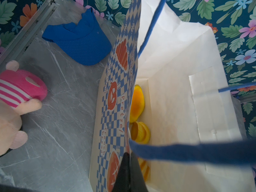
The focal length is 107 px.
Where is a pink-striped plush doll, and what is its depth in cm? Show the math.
Position in the image: (14, 86)
Edge pixels: (15, 60), (15, 148)
Apparent size = 148 - 60 = 88 px
Real size ≈ 17.6 cm
Distance from the camera = focal length × real size / apparent size = 107 × 17.6 / 88 = 21.4 cm
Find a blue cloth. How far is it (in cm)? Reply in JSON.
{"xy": [82, 43], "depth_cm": 35.5}
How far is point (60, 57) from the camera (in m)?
0.35
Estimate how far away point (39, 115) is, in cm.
28.3
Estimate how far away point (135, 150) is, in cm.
10.9
